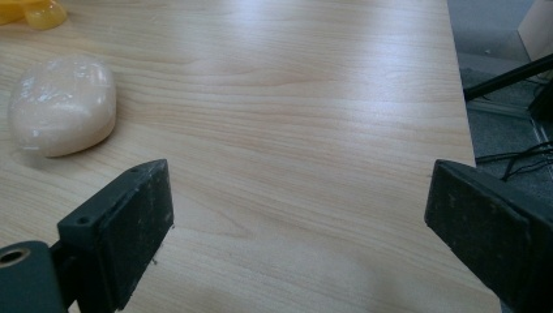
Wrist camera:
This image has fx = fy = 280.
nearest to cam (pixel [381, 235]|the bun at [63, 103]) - Pixel [381, 235].
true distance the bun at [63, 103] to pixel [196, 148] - 0.08 m.
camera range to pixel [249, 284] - 0.11 m.
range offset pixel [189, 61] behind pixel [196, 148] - 0.07 m.
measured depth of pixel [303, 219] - 0.13 m.
